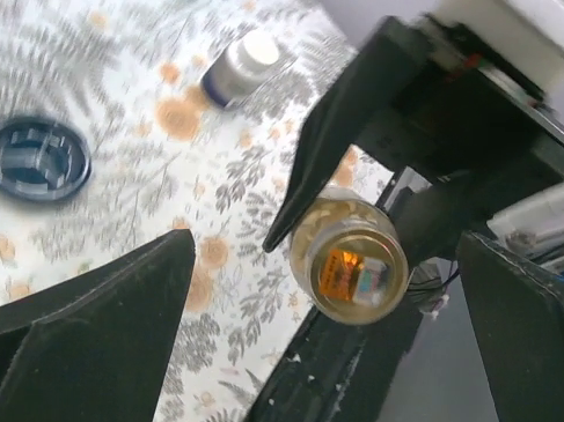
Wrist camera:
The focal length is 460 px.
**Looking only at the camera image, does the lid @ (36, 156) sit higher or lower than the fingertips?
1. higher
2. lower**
1

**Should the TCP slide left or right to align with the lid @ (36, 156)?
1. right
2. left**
2

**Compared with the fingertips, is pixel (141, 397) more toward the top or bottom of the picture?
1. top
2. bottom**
2

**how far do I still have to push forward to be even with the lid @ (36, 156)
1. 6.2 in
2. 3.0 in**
1

